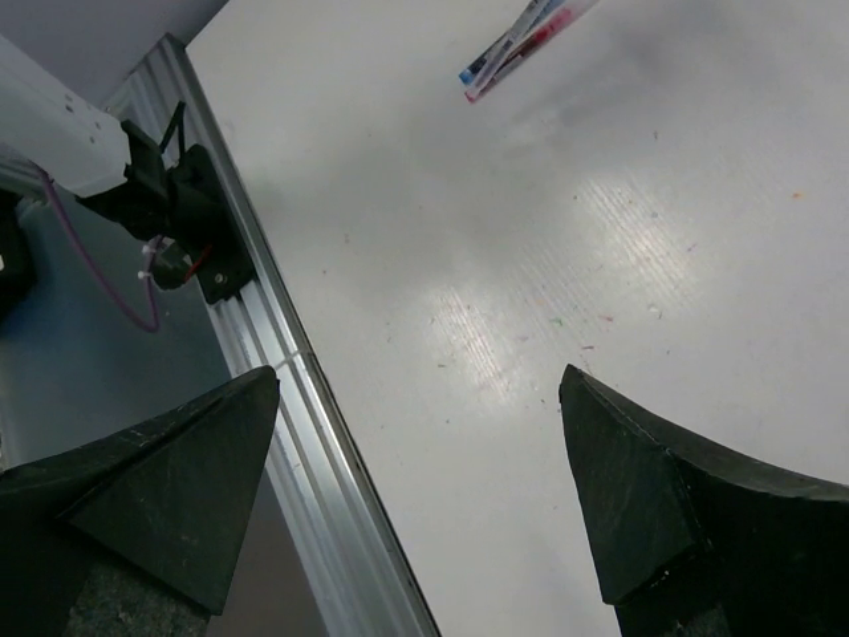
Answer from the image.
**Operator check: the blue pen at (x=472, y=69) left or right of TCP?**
Right.

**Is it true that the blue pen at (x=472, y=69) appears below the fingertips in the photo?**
No.

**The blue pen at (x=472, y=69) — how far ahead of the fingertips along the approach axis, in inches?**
15.9 inches.

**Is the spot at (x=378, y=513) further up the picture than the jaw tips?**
No.

